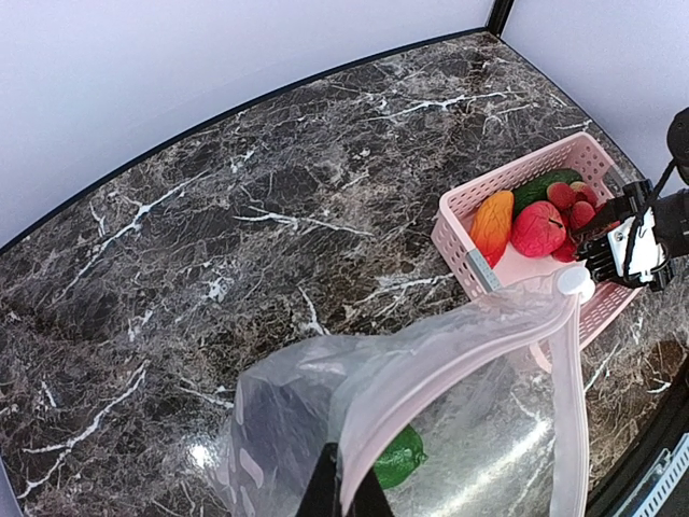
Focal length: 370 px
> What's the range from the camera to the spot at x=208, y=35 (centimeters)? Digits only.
41.3
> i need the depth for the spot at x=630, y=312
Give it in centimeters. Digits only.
40.1
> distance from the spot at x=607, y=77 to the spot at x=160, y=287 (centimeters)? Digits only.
84.2
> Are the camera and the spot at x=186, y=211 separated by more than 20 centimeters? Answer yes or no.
yes
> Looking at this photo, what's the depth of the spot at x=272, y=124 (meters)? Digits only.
0.507
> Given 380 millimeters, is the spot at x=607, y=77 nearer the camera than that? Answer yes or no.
no
